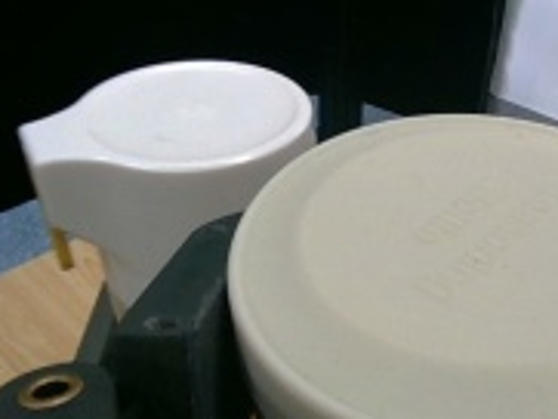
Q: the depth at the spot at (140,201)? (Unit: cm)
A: 14.5 cm
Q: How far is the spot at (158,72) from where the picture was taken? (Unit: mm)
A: 174 mm
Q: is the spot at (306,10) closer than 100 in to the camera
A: yes
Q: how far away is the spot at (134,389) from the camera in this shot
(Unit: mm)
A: 73 mm
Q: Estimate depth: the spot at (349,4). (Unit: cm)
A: 141.9 cm
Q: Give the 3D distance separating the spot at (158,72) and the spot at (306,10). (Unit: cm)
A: 129.5 cm
